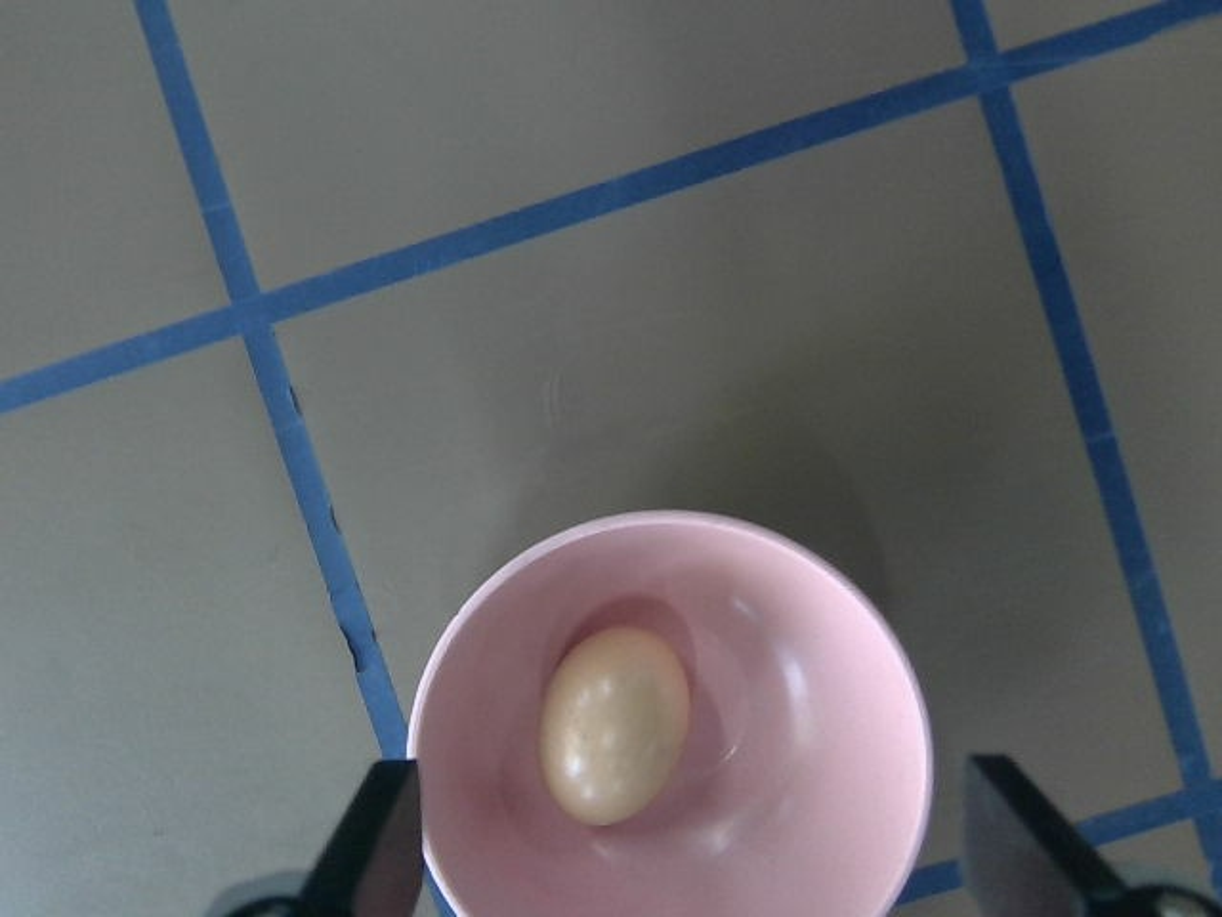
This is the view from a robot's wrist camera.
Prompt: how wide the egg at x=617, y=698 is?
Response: 4.3 cm

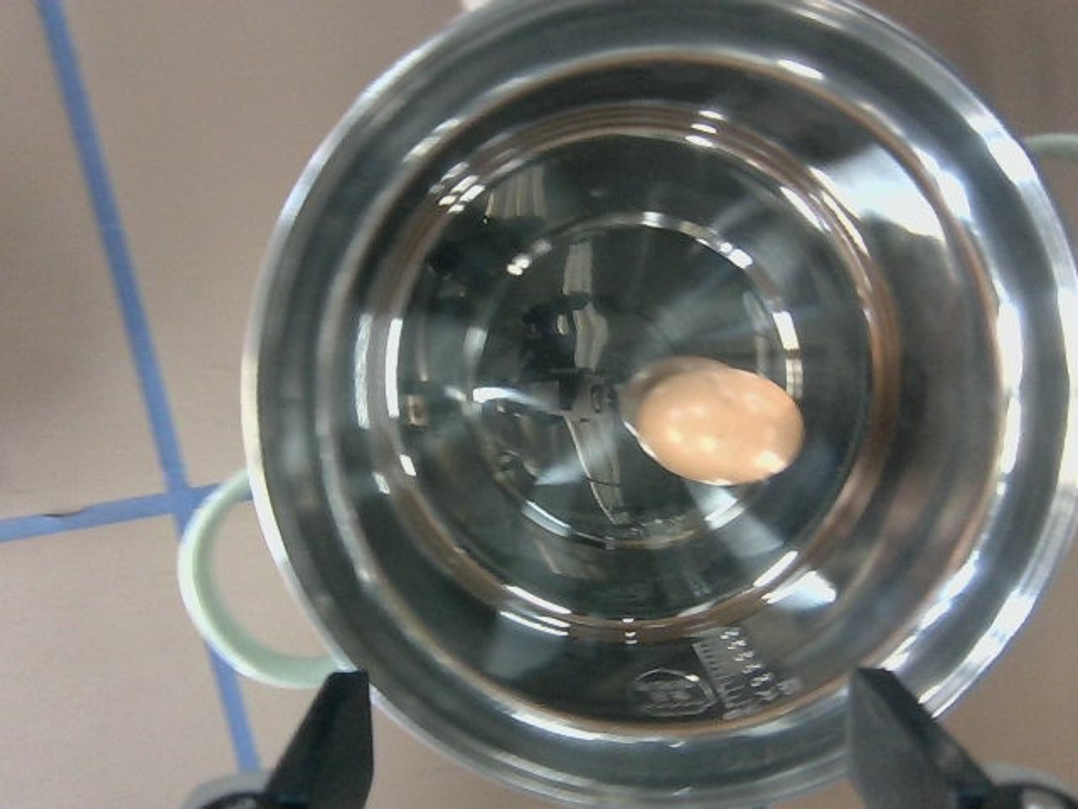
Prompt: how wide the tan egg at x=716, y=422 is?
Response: 4.1 cm

